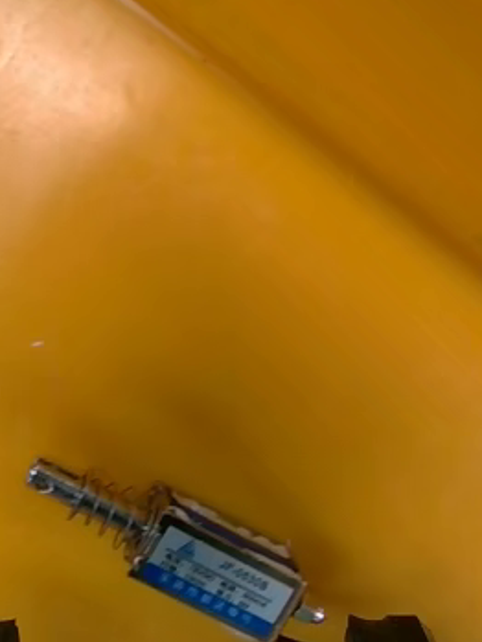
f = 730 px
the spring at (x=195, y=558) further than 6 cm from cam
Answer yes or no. Yes.
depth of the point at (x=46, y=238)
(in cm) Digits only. 12.7
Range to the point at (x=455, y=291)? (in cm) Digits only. 14.3
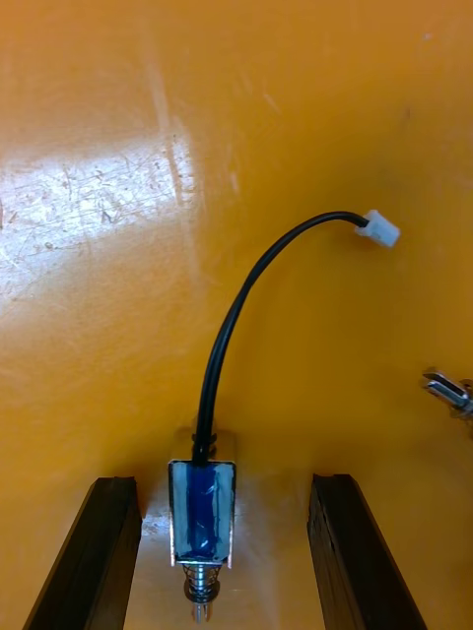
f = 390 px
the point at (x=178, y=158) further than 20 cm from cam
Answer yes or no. No.
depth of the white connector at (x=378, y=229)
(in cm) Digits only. 8.7
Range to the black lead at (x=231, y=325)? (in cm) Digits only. 8.9
